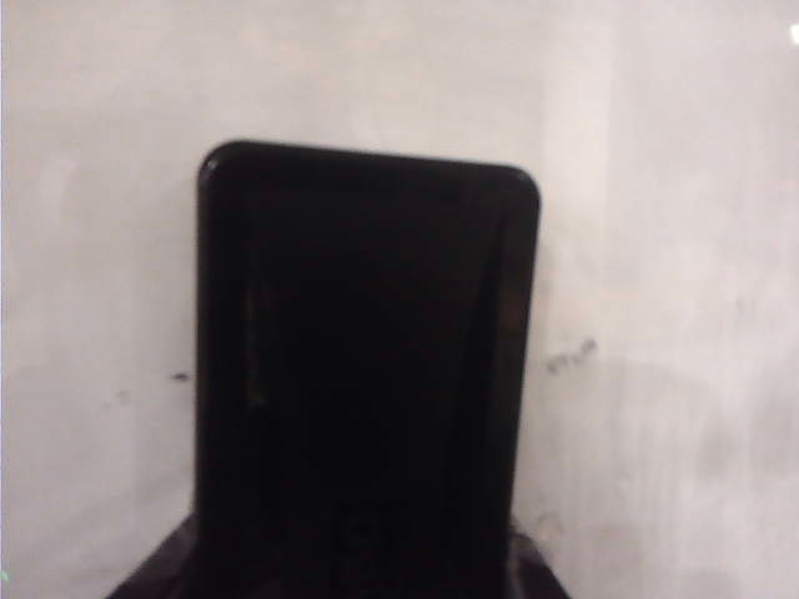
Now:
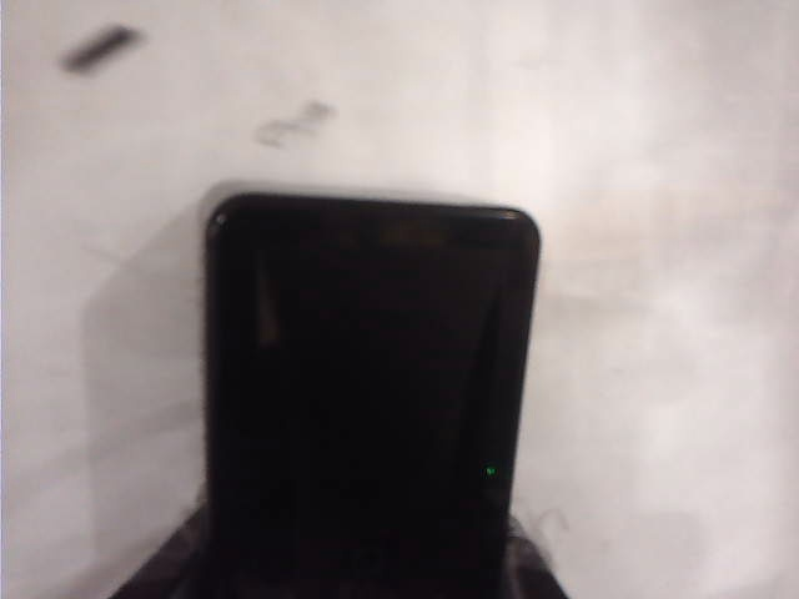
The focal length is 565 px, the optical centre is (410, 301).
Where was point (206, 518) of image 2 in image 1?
on the gripper
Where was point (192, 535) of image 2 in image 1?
on the gripper
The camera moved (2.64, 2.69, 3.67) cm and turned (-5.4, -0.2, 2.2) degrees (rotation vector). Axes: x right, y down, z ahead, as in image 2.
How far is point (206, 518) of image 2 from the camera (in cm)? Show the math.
In image 1: it moves with the camera, so can't triangulate
Depth by eye ≈ 9.3 cm
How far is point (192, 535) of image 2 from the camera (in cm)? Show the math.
In image 1: it moves with the camera, so can't triangulate
Depth by eye ≈ 8.7 cm
